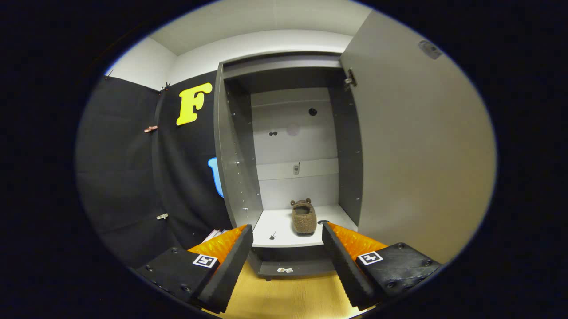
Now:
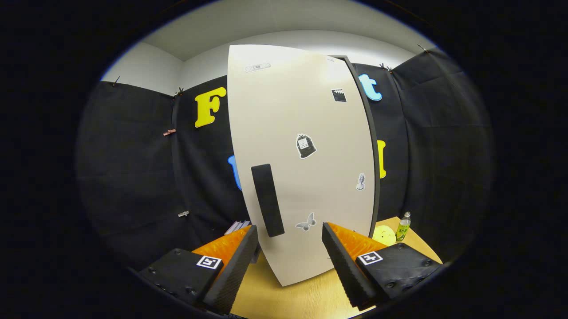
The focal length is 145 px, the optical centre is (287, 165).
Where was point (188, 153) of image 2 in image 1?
[168, 153]
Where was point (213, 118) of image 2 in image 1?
[195, 115]
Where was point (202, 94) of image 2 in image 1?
[187, 90]
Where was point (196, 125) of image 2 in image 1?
[178, 122]
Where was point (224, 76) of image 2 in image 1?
[213, 71]
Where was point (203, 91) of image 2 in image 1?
[189, 86]
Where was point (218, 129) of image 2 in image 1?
[199, 128]
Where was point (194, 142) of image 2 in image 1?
[174, 141]
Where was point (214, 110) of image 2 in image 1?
[198, 107]
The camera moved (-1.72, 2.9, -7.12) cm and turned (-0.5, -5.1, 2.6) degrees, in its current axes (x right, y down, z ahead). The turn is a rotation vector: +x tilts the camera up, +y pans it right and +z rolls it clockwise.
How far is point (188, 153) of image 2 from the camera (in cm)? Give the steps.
Match in image 1: (168, 153)
Lens distortion: too large to triangulate
Depth ≈ 80.9 cm
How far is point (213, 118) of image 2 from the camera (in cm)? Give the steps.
Match in image 1: (195, 115)
Lens distortion: too large to triangulate
Depth ≈ 78.5 cm
